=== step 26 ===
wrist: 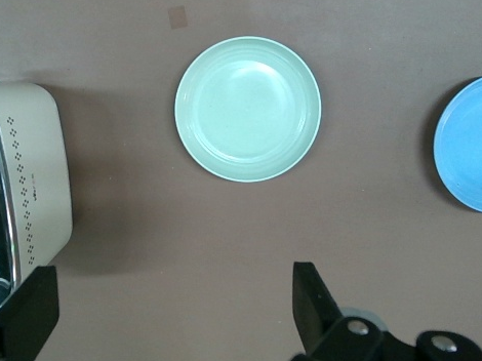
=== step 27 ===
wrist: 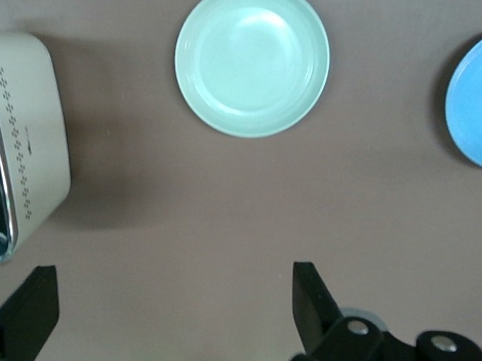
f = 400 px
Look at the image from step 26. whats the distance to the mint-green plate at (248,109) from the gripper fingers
41.0 cm
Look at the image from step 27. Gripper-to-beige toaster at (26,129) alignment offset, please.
Left by 18.5 cm / up by 3.0 cm
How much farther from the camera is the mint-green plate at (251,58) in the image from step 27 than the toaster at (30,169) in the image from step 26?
7.4 cm
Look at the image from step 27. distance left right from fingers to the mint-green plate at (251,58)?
Right by 7.4 cm
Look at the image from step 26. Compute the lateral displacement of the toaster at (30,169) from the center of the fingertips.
Left by 18.9 cm
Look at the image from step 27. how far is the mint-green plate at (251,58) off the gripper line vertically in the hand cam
Up by 11.4 cm
